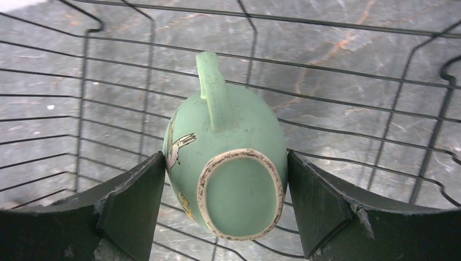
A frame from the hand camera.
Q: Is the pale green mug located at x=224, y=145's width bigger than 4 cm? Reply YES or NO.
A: YES
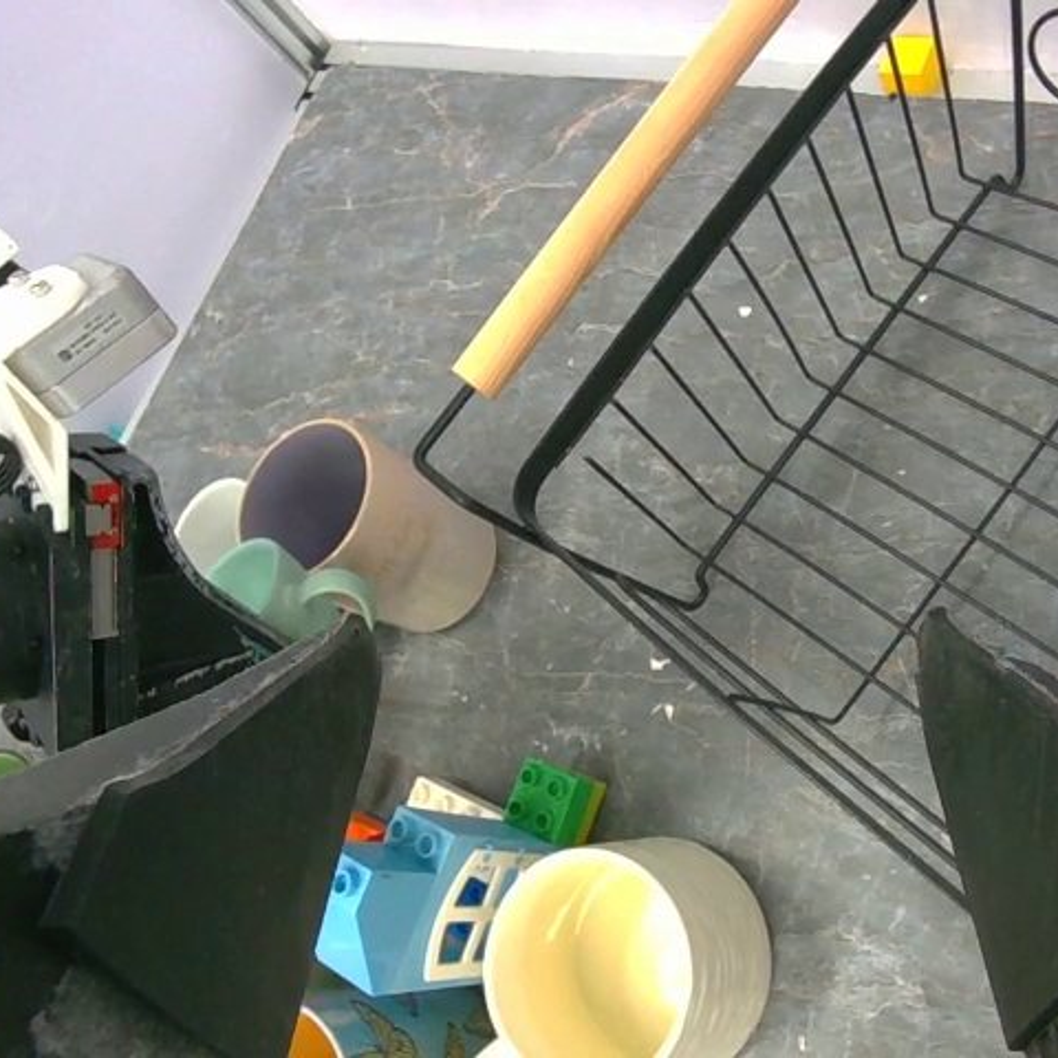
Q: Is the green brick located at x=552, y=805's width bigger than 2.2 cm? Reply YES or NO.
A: YES
